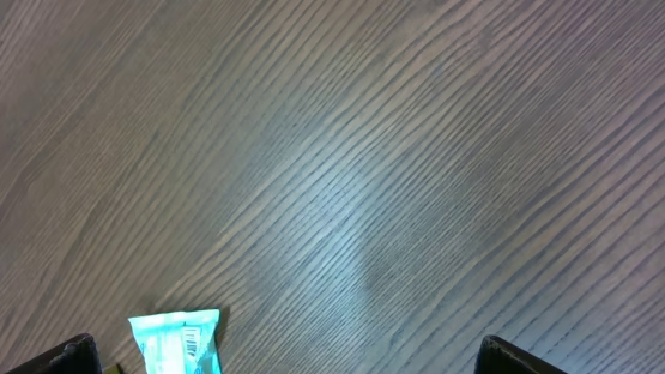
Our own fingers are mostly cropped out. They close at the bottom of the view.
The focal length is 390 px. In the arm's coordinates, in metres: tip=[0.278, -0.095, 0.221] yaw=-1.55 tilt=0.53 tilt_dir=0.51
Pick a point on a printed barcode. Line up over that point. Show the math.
Printed barcode: at (191, 331)
Spot straight below the gripper: (361, 266)
Error right in the picture: about -0.142 m
Error up in the picture: about -0.058 m
Picture right, in the arm's axes = (cos(yaw), sin(yaw)) = (cos(-1.55), sin(-1.55)) = (0.021, -1.000)
Picture up, in the arm's axes = (-sin(yaw), cos(yaw)) = (1.000, 0.021)
Move = error right * picture right + error up * picture up = -0.142 * (0.021, -1.000) + (-0.058) * (1.000, 0.021) = (-0.061, 0.141) m
New position = tip + move = (0.278, -0.095) + (-0.061, 0.141) = (0.217, 0.046) m
Distance to move = sqrt((-0.061)^2 + 0.141^2) = 0.154 m
Lined up before the move (within 0.02 m)? 0.154 >= 0.02, so no
